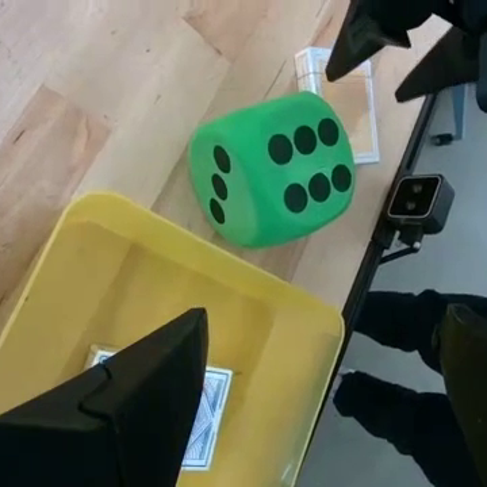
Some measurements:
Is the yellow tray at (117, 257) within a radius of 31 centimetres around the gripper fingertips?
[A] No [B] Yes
B
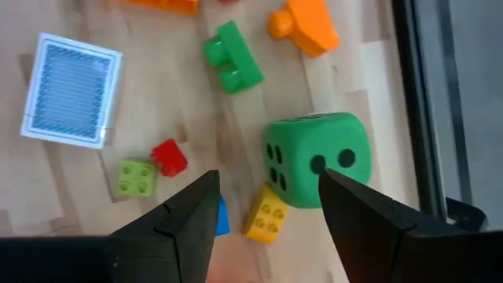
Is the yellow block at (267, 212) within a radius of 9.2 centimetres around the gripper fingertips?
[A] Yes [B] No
B
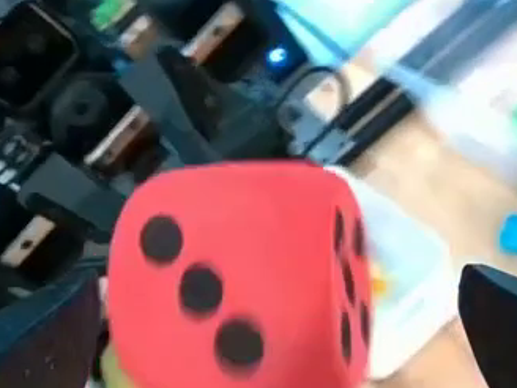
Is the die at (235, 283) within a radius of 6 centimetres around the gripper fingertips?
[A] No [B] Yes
B
